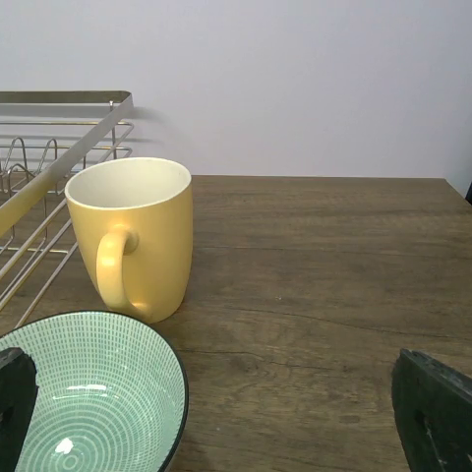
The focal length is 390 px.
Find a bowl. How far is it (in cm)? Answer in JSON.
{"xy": [111, 408], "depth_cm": 20.1}
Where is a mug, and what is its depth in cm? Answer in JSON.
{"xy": [152, 216], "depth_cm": 22.3}
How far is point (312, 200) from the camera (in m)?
0.439
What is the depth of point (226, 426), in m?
0.214
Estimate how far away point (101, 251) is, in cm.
19.9
